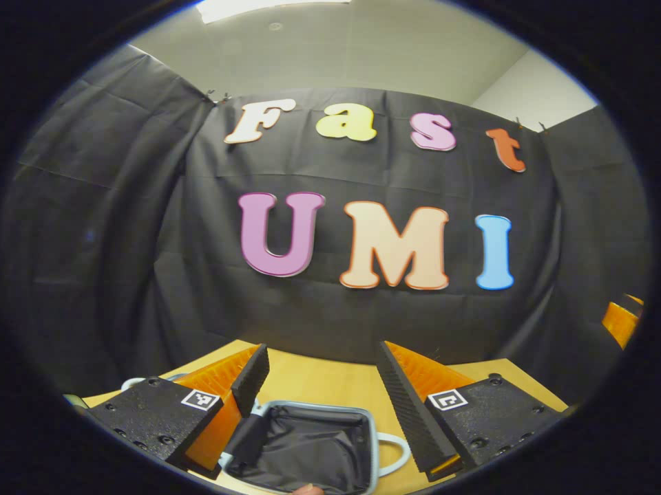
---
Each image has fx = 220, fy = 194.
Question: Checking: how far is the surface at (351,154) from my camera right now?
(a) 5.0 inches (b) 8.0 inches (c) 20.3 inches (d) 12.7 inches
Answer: (c)

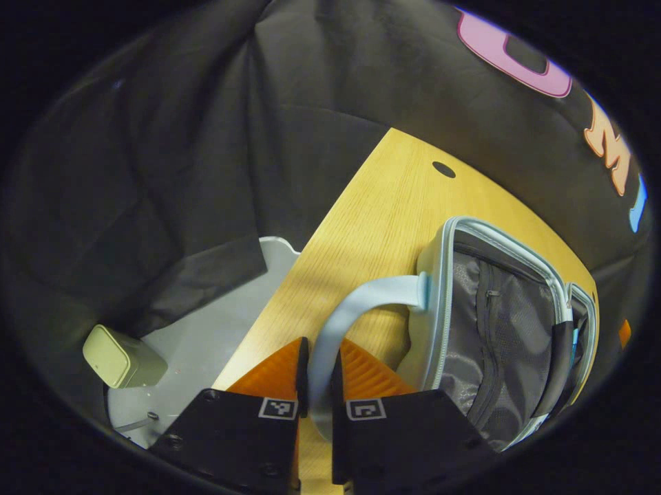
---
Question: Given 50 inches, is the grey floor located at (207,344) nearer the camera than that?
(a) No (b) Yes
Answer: (b)

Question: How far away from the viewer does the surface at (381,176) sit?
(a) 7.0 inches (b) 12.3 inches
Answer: (b)

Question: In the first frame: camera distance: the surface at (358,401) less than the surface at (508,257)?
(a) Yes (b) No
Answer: (a)

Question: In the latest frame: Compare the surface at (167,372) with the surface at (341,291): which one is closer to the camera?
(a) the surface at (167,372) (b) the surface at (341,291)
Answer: (b)

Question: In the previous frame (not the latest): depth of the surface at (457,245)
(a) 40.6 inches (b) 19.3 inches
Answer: (b)

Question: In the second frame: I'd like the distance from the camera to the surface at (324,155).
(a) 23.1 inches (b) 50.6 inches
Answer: (a)

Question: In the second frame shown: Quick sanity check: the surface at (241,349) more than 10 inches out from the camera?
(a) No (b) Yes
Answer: (a)

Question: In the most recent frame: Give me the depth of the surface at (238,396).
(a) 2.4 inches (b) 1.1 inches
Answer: (a)

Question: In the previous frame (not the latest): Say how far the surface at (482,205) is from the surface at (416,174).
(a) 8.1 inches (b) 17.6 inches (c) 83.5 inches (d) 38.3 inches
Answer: (a)

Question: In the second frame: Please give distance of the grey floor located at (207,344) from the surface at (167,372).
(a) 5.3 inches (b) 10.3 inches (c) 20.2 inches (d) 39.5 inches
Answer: (b)

